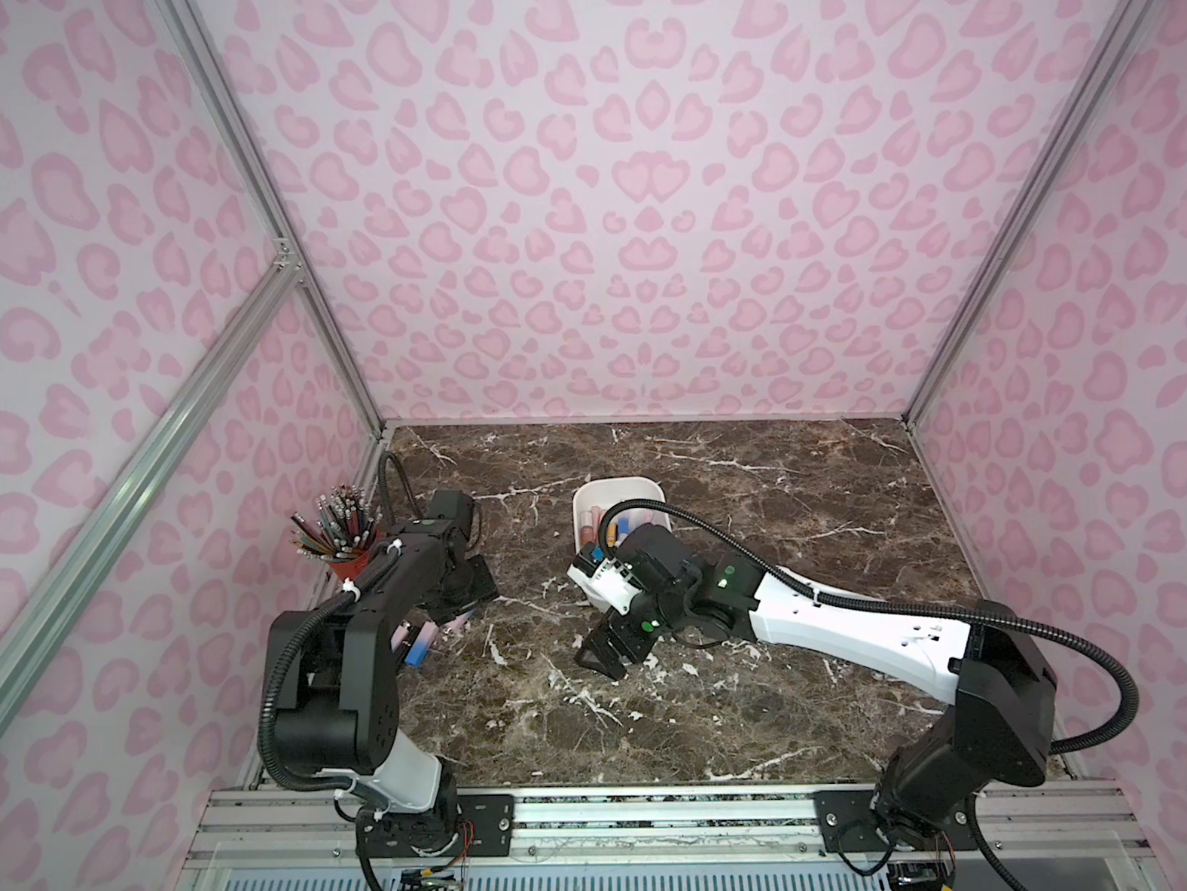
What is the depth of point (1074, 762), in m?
0.841
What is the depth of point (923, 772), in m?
0.575
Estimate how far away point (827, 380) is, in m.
1.208
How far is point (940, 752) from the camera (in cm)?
53.1
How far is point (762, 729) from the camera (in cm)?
83.1
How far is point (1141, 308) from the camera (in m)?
0.744
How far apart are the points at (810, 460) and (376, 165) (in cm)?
94.3
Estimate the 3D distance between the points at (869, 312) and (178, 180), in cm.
111.3
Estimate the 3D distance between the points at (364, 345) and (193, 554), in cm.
51.6
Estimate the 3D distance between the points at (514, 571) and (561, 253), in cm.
56.9
